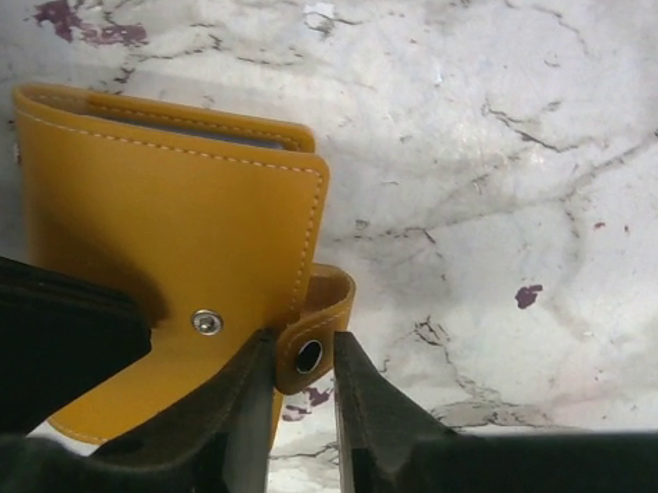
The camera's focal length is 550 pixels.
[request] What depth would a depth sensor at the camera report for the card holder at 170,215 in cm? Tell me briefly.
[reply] Somewhere near 13.3 centimeters.
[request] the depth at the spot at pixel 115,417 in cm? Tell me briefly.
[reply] It's roughly 16.3 centimeters from the lens.
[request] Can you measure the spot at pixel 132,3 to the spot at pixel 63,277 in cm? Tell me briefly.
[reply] Estimated: 6.7 centimeters.
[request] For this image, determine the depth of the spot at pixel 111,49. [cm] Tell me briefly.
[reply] Somewhere near 13.4 centimeters.
